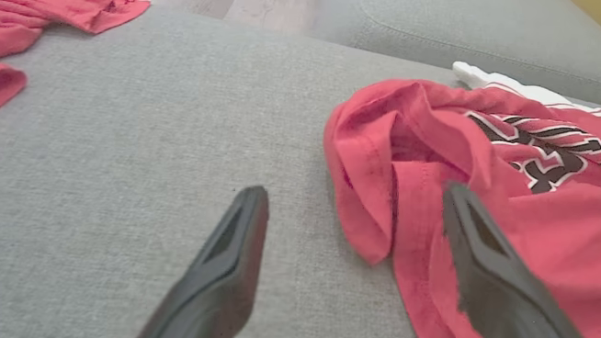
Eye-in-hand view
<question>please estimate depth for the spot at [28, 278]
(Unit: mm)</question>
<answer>Depth: 193 mm.</answer>
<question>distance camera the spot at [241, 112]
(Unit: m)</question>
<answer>Around 0.300 m.</answer>
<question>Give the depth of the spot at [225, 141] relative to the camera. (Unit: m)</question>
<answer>Roughly 0.275 m.</answer>
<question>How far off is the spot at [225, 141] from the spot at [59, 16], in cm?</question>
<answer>17.8 cm</answer>
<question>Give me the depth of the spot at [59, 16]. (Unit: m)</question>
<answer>It's about 0.345 m away.</answer>
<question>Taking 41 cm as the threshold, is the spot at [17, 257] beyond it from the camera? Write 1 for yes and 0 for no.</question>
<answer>0</answer>
